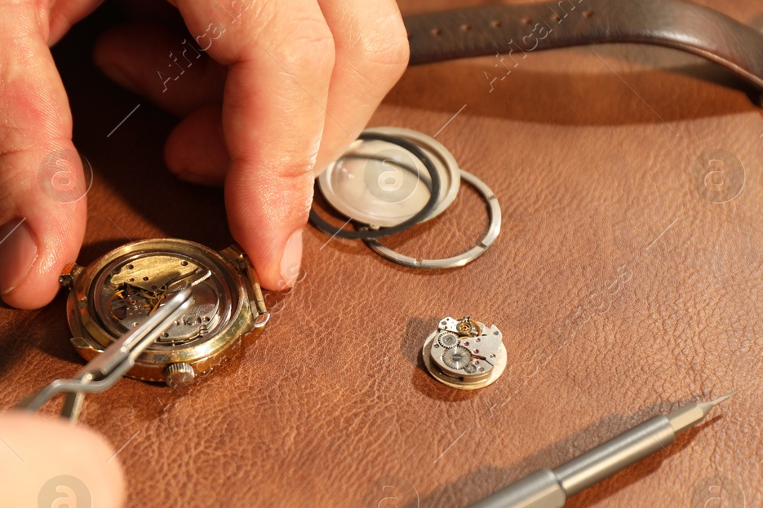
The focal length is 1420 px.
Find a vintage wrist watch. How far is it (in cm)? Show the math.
Pixel: (148, 287)
Edge pixels: (67, 302), (265, 308)
Size in the image = √((265 − 67)² + (308 − 302)²) = 198 px
Physical size ≈ 3.9 cm
Depth = focal length × physical size / size in the image = 1420 × 3.9 / 198 = 28.0 cm
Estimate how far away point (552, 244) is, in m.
0.29
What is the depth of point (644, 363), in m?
0.28
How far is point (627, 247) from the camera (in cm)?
29.5
